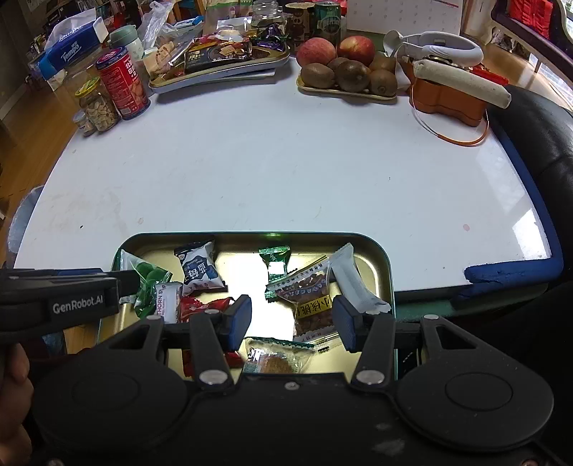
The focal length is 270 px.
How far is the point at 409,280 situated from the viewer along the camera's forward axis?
274 mm

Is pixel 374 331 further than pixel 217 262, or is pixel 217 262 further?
pixel 217 262

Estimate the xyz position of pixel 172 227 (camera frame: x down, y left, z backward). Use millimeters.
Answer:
(-9, 160, -324)

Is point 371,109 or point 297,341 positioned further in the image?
point 371,109

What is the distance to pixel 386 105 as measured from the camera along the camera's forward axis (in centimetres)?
42.1

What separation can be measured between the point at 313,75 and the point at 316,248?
31.9cm

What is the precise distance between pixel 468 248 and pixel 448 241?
30 mm

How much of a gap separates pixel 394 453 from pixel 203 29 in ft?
2.883

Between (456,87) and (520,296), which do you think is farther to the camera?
(456,87)

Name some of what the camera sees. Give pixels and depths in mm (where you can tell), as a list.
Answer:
- orange case [448, 97]: 371 mm
- brown nut packet [310, 298]: 233 mm
- long white packet [353, 283]: 248 mm
- biscuit packet [276, 358]: 231 mm
- black chair [537, 136]

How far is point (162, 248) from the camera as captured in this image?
0.980 ft

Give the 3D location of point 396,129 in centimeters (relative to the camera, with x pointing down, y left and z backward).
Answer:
(-17.2, -16.8, -38.9)

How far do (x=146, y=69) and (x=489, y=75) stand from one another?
26.30 inches

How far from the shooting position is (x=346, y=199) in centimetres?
32.8

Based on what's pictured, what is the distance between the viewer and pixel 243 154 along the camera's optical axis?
1.233 ft

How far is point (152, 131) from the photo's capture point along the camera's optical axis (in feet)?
1.415

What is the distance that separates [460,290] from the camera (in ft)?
0.890

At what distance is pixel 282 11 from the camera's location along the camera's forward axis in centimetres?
43.5
